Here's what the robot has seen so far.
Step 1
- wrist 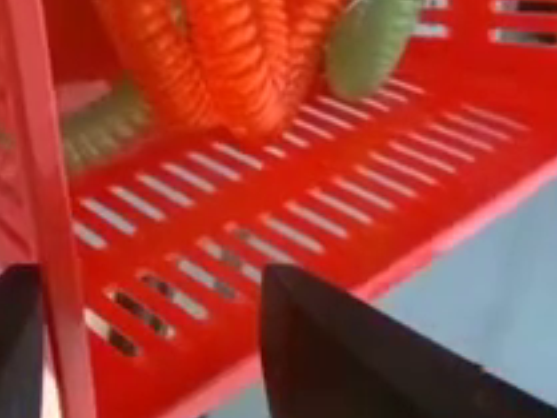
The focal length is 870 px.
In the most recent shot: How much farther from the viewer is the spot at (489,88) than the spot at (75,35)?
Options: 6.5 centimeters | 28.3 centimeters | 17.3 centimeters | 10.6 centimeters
6.5 centimeters
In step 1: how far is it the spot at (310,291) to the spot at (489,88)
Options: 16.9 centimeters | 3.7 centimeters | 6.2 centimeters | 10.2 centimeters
16.9 centimeters
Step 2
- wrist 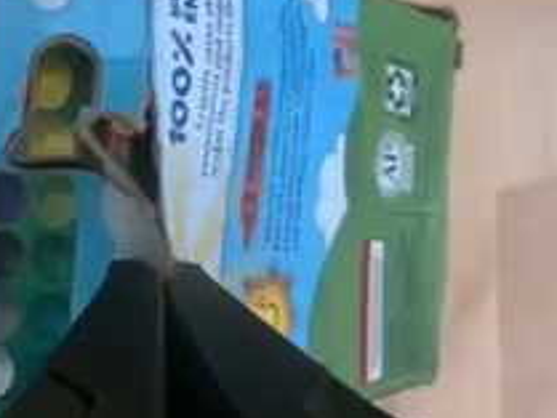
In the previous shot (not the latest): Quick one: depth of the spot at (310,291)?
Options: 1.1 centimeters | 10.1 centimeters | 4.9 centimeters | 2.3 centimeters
10.1 centimeters
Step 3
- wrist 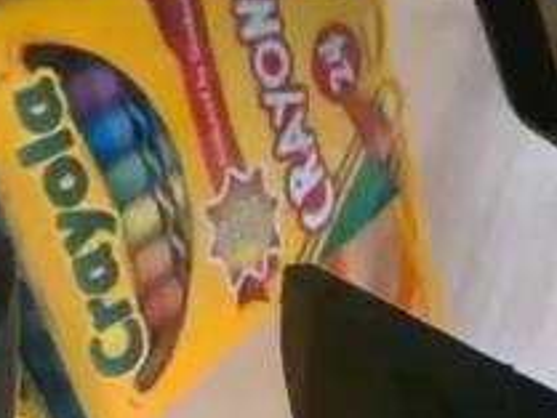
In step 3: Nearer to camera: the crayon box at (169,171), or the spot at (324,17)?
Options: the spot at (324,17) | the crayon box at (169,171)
the crayon box at (169,171)
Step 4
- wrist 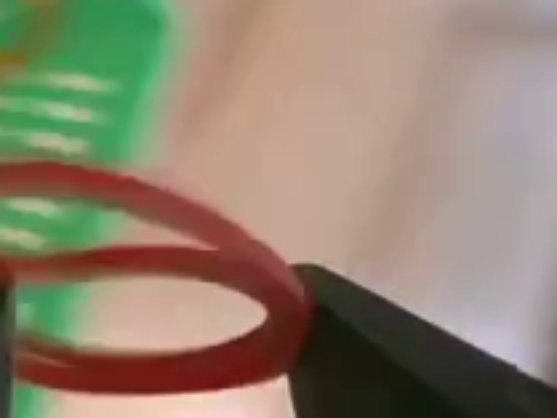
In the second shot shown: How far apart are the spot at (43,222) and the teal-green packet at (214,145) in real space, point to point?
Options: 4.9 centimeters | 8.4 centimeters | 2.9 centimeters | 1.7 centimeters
2.9 centimeters
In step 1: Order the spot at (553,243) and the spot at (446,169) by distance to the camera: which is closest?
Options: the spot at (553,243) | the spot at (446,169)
the spot at (446,169)
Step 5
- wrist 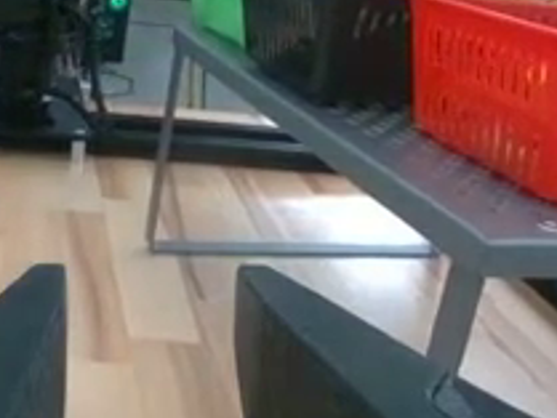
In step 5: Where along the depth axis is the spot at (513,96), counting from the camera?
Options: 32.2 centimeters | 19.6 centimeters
32.2 centimeters
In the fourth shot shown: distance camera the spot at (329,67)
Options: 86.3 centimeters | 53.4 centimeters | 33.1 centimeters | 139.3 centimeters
33.1 centimeters
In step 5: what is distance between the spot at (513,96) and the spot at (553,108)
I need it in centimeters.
1.9 centimeters
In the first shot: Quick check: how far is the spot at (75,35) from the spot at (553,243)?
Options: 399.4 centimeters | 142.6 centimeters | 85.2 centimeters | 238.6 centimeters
238.6 centimeters
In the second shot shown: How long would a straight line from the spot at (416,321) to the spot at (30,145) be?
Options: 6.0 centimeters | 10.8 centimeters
10.8 centimeters
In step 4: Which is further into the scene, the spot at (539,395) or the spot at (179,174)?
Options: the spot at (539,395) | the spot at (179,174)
the spot at (179,174)
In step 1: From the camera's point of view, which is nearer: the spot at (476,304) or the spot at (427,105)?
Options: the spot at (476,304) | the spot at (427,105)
the spot at (427,105)
